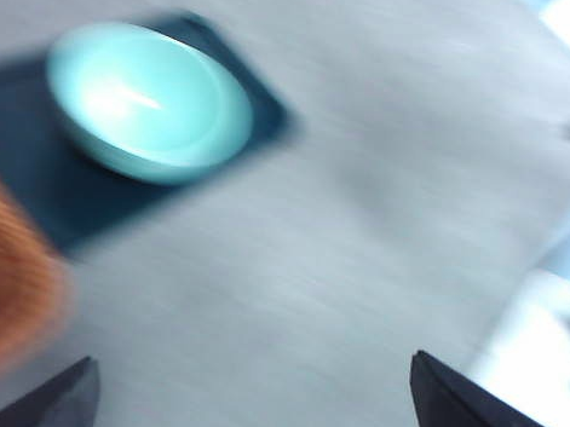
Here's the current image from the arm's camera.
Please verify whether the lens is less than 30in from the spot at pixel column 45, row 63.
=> Yep.
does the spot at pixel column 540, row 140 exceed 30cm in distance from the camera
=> Yep.
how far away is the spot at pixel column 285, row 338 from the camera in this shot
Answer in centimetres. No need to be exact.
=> Roughly 38cm.
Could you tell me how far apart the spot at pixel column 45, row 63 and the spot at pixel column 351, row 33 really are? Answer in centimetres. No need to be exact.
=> Roughly 35cm.
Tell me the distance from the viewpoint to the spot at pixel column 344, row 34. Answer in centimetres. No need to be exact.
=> Roughly 63cm.
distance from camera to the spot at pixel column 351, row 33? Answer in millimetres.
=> Roughly 638mm.
